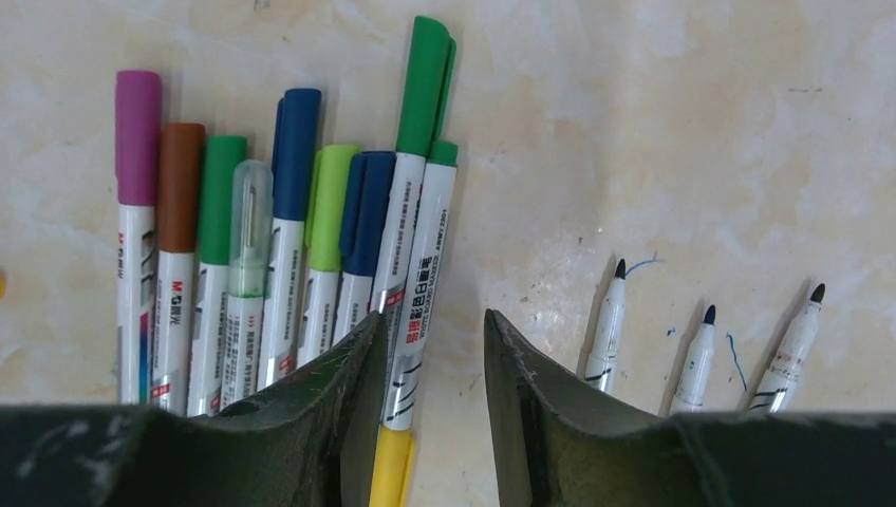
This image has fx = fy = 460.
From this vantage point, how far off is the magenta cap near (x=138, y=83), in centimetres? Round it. About 14 cm.
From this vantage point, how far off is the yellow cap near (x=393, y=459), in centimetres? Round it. About 16 cm.
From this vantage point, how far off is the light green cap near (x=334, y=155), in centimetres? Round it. About 14 cm.
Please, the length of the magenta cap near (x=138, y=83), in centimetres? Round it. Probably 4 cm.
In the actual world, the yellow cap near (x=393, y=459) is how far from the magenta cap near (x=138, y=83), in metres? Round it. Close to 0.15 m.
